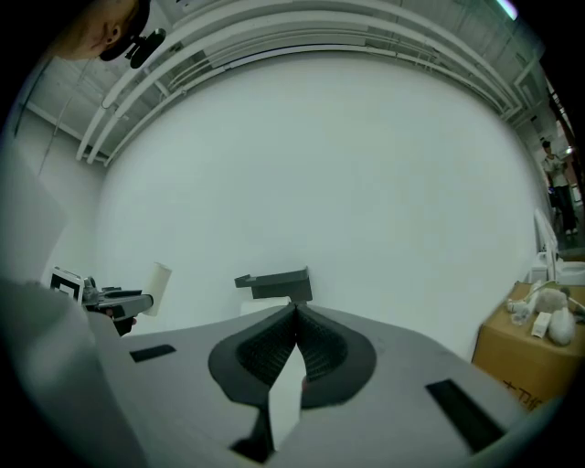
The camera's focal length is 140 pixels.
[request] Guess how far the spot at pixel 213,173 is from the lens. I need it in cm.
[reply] Somewhere near 50 cm.
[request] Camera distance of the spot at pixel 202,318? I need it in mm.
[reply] Roughly 414 mm from the viewpoint.
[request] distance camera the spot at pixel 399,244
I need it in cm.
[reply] About 37 cm from the camera.
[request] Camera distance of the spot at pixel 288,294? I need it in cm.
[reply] Around 37 cm.
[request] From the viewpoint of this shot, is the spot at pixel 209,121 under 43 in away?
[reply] Yes.
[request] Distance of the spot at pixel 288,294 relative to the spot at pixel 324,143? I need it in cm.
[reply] It's about 53 cm.
